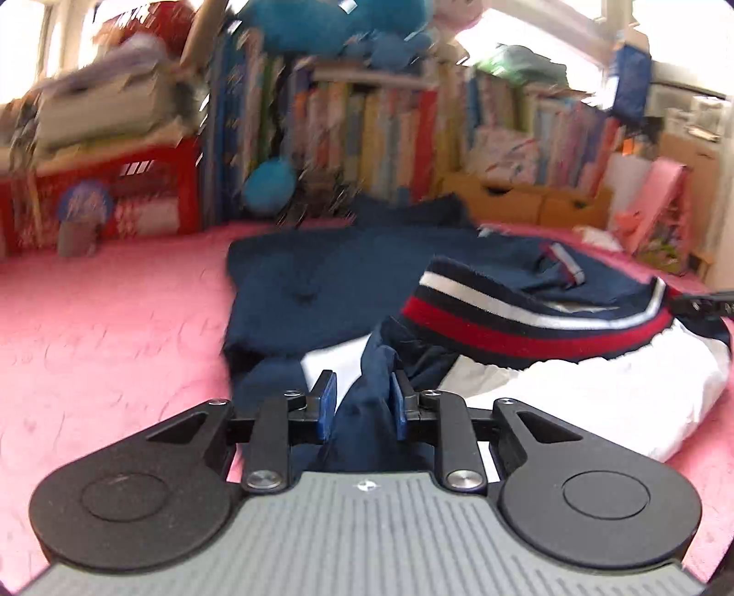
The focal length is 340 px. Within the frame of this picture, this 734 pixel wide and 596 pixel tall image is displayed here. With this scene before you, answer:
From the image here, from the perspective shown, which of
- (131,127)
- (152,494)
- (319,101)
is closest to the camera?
(152,494)

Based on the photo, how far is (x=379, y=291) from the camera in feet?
0.930

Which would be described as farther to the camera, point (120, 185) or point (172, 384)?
point (120, 185)

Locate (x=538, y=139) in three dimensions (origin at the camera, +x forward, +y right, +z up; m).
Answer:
(0.583, 0.350, 0.320)

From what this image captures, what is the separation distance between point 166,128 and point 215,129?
10.1 cm

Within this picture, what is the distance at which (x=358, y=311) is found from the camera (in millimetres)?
261

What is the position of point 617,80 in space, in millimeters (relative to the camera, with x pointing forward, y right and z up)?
(531, 605, 522)

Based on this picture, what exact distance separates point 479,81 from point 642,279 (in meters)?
0.470

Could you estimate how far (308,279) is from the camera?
0.966 ft

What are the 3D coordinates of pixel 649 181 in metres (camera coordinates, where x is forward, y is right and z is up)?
(0.525, 0.619, 0.252)

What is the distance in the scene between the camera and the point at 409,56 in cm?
46.4

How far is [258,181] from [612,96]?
0.823 meters

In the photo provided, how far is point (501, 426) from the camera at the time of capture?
0.279 ft

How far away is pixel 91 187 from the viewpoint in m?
0.346

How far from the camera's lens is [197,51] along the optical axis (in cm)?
32.3

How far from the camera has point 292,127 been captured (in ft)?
1.471

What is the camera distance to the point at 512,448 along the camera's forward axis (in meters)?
0.073

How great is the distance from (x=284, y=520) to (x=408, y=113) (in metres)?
0.564

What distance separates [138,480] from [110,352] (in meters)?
0.215

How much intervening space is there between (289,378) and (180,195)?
1.127 ft

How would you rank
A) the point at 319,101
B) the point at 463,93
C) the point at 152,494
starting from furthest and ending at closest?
the point at 463,93, the point at 319,101, the point at 152,494

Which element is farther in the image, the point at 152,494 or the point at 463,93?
the point at 463,93
